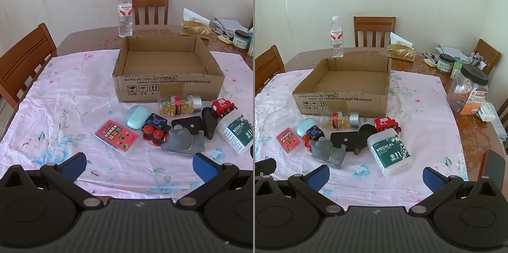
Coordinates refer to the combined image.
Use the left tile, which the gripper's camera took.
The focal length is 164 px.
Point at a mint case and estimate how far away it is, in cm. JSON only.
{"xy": [138, 116], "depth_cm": 33.2}
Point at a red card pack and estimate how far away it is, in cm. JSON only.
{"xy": [117, 135], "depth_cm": 31.6}
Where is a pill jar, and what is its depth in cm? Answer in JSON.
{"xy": [179, 105], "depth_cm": 32.6}
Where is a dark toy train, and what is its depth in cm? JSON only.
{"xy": [154, 129], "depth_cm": 30.6}
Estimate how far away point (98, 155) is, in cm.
29.9
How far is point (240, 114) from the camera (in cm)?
29.8
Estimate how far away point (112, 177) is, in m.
0.270
